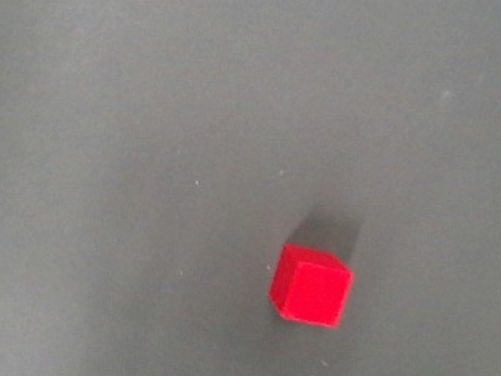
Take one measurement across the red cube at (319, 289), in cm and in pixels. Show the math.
Real span ≈ 4.6 cm
Endpoints: (274, 275), (345, 298)
Span in the image = √((345 − 274)² + (298 − 275)²) = 75 px
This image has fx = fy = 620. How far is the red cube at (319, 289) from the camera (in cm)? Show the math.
Depth = focal length × real span ÷ span in the image = 620 × 4.6 ÷ 75 = 38.0 cm
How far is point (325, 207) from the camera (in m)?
0.383
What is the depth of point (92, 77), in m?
0.338
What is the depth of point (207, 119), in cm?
35.6
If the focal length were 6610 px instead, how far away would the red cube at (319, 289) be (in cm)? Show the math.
Depth = focal length × real span ÷ span in the image = 6610 × 4.6 ÷ 75 = 405.4 cm
